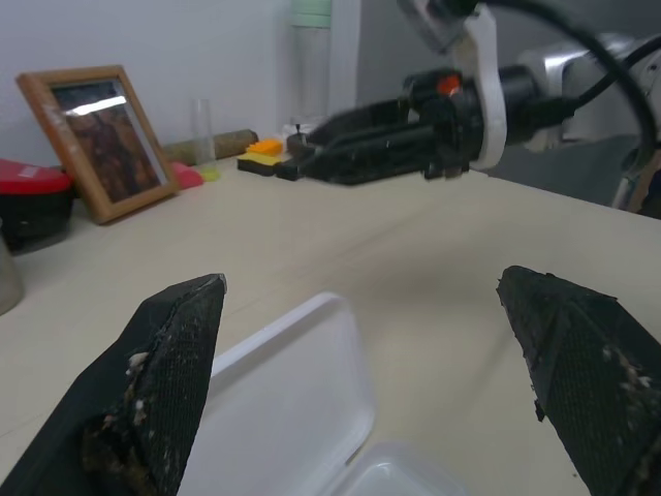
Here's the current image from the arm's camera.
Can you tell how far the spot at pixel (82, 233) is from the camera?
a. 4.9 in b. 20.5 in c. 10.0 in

b.

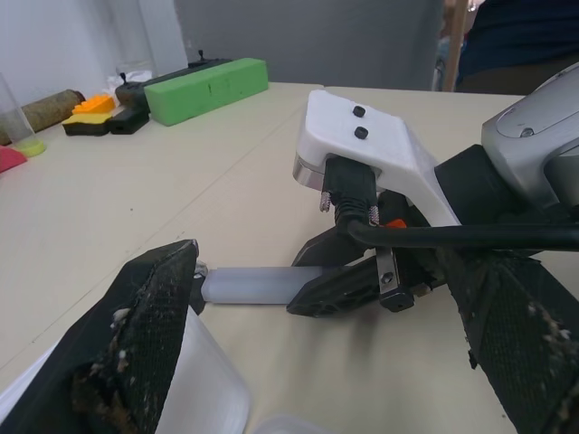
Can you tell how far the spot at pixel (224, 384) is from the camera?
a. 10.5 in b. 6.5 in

b.

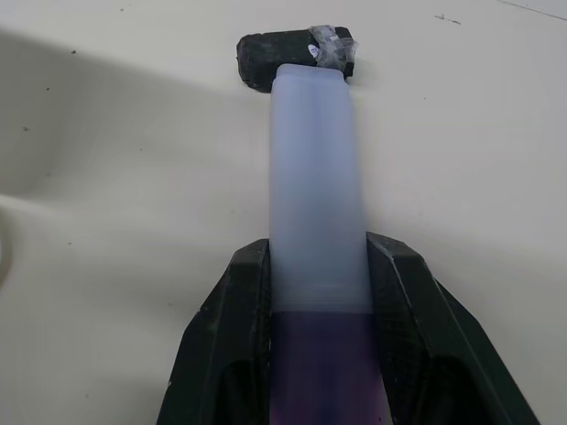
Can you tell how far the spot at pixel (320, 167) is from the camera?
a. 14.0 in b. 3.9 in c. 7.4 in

b.

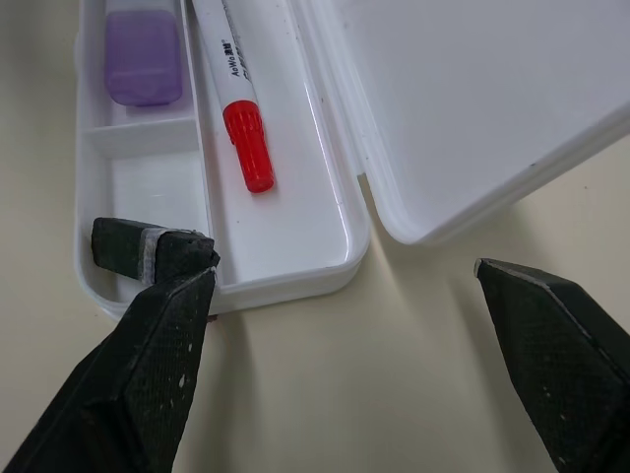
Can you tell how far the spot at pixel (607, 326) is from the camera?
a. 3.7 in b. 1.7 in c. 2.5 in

c.

